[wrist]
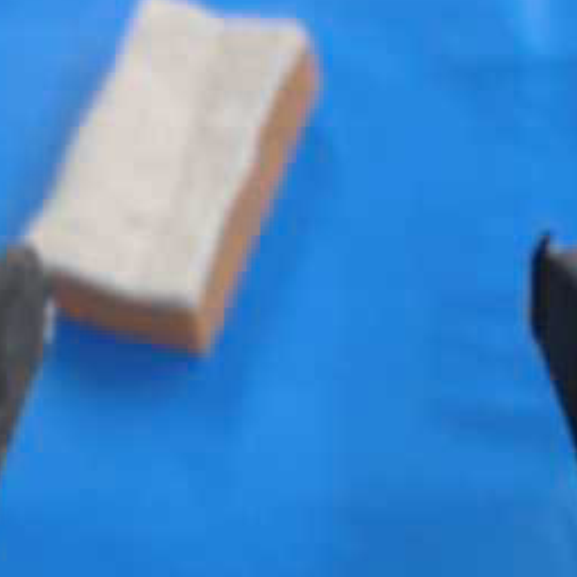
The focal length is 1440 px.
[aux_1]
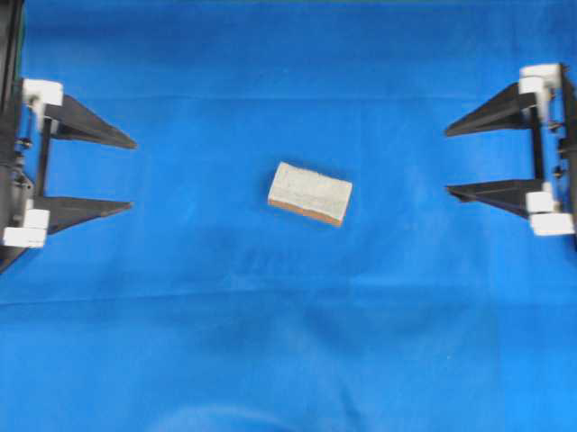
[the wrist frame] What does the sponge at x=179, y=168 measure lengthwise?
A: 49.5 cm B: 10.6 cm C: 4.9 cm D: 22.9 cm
B: 10.6 cm
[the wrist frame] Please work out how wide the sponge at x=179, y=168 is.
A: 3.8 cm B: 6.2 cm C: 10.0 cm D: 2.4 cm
B: 6.2 cm
